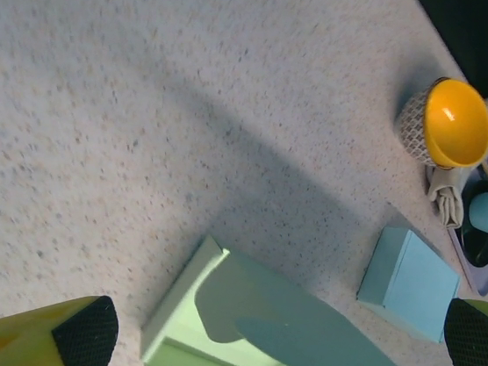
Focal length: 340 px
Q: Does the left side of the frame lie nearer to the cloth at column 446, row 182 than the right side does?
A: no
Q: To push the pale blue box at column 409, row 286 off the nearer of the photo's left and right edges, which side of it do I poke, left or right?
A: left
